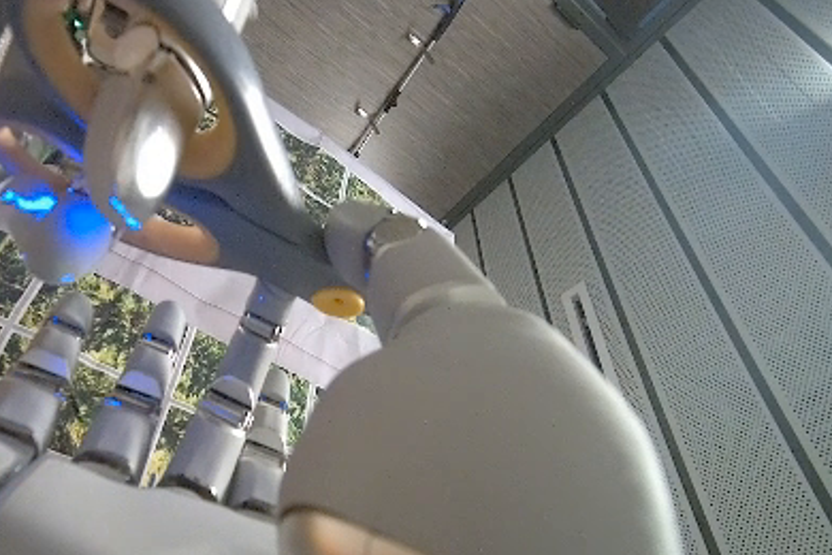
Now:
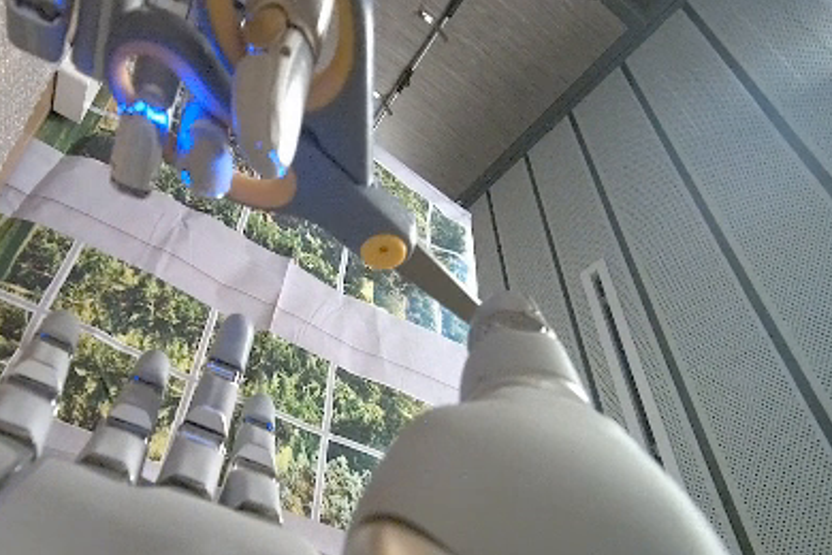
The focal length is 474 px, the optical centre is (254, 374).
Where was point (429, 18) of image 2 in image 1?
[417, 41]
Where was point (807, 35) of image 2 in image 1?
[776, 70]
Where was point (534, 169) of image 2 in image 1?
[517, 191]
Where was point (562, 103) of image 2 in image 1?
[544, 128]
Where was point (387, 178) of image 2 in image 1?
[372, 197]
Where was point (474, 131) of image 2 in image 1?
[459, 152]
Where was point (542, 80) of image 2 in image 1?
[525, 104]
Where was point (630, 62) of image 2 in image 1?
[609, 91]
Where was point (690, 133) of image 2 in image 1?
[666, 161]
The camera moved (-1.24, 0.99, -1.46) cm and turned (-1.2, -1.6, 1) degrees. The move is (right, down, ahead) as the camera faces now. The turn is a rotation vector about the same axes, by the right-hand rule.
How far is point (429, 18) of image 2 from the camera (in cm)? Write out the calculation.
Match in image 1: (417, 41)
Lens distortion: small, but non-square pixels can throw off triangulation
Depth ≈ 169.8 cm
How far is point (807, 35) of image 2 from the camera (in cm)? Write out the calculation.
Match in image 1: (776, 70)
Lens distortion: small, but non-square pixels can throw off triangulation
Depth ≈ 120.3 cm
